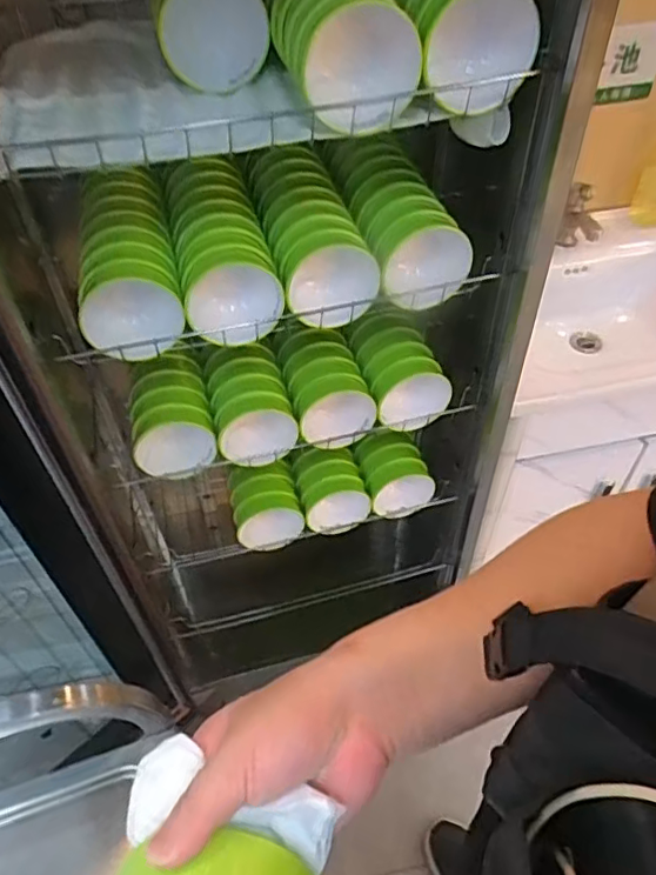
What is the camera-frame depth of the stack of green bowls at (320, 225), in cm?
82.7
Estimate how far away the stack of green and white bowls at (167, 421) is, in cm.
92.3
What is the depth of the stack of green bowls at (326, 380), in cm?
95.5
